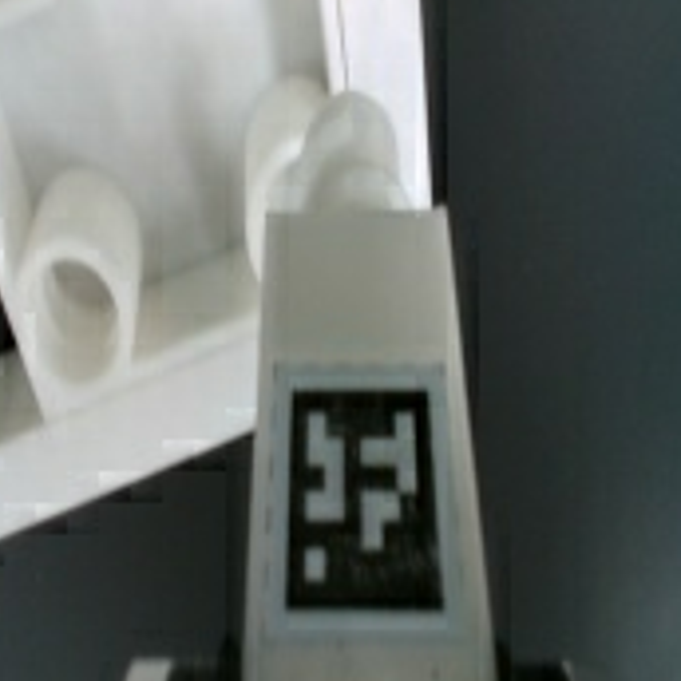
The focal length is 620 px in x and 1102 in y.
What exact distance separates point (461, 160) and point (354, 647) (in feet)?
0.514

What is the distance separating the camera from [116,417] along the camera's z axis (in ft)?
0.631

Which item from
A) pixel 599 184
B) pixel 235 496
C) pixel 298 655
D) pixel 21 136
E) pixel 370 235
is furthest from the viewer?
pixel 235 496

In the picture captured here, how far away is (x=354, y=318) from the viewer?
0.285ft

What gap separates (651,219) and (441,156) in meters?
0.082

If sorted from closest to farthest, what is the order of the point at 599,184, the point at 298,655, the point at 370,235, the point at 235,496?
1. the point at 298,655
2. the point at 370,235
3. the point at 599,184
4. the point at 235,496

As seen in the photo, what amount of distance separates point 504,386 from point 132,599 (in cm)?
16.0

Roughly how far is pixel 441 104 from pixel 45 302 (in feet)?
0.423

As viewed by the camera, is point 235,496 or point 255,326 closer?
point 255,326

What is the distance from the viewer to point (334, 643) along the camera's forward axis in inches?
2.81

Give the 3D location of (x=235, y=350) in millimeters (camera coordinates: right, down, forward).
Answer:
(-32, 2, 191)

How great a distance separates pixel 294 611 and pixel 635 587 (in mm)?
275

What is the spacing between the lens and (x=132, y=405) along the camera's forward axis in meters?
0.192

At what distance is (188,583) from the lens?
25.8 centimetres

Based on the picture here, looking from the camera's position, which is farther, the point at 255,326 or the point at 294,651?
the point at 255,326

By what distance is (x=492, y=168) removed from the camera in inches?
8.50

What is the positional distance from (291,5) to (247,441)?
0.313ft

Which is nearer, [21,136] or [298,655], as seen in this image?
[298,655]

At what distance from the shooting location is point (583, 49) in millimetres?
207

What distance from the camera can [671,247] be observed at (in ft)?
0.779

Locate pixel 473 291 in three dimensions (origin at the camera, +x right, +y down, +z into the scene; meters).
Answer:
(0.049, -0.010, 0.231)

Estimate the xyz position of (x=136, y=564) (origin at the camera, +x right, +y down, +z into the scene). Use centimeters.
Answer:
(-8.3, 5.1, 25.1)

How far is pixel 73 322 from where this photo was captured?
199 millimetres
